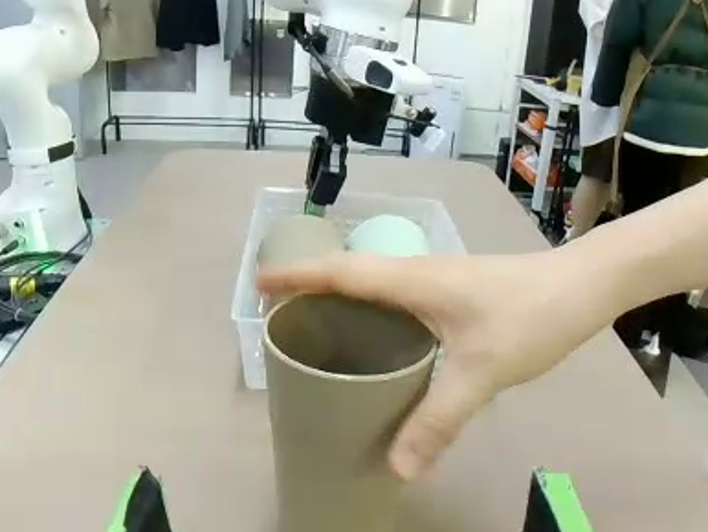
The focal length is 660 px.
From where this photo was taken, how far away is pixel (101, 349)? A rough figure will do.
57cm
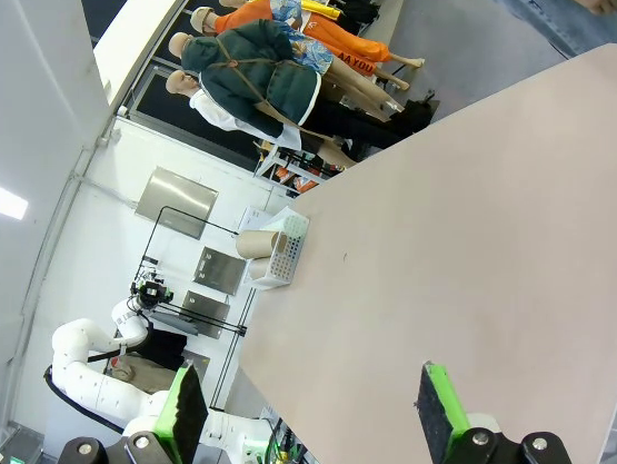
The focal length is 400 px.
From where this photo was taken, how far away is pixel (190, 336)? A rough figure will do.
407cm
